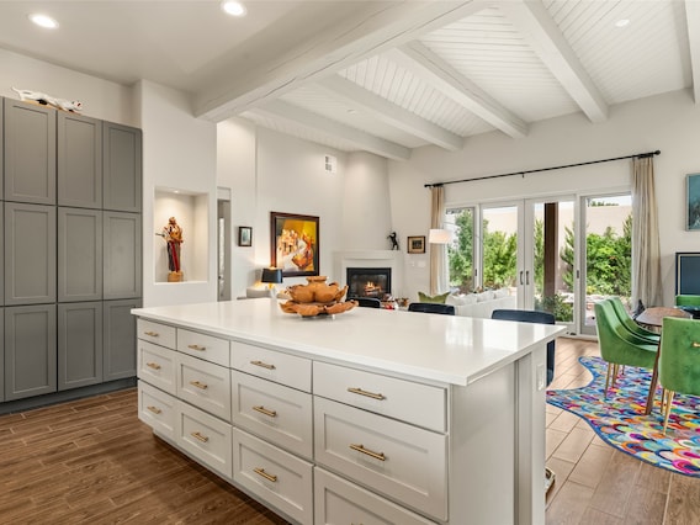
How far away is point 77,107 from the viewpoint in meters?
3.78

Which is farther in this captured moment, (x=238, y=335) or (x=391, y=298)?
(x=391, y=298)

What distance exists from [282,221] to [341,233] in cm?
150

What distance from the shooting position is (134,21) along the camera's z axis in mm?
3179

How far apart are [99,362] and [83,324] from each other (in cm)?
40

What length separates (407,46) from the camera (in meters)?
3.85

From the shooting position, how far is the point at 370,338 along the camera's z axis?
5.25 ft

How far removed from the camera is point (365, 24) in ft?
9.38

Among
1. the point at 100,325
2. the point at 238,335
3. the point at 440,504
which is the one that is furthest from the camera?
the point at 100,325

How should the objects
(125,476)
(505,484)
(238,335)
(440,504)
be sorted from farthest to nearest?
1. (125,476)
2. (238,335)
3. (505,484)
4. (440,504)

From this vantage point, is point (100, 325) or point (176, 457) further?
point (100, 325)

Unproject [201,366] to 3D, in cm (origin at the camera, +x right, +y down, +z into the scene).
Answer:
(-78, 55, 211)

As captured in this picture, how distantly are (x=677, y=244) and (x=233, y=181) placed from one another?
6363mm

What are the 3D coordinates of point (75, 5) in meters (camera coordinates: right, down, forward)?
(-2.02, -1.90, 3.00)

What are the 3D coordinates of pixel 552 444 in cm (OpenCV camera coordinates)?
(133, 119, 254)

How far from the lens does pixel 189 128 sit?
4.55m

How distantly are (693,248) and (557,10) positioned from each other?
365cm

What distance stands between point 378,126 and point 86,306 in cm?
484

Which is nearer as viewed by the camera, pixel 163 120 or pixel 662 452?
pixel 662 452

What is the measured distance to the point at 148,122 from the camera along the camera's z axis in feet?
13.8

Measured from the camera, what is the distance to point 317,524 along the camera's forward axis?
4.97 feet

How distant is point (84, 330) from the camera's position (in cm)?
373

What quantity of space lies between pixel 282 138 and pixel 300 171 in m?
0.65
